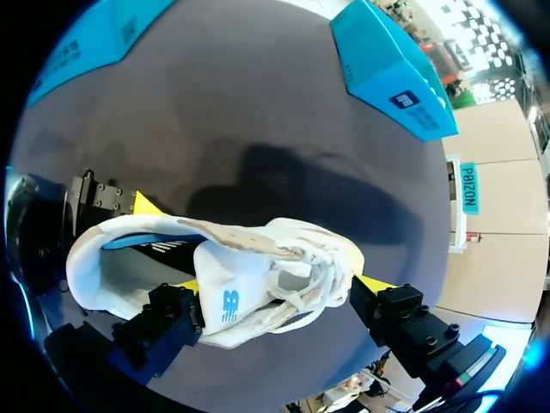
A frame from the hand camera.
Say the depth of the surface at [376, 195]. 29.7 centimetres
what depth is the surface at [326, 116] at 25.2 centimetres
Need depth of the surface at [197, 127] from the camera. 17.4 centimetres
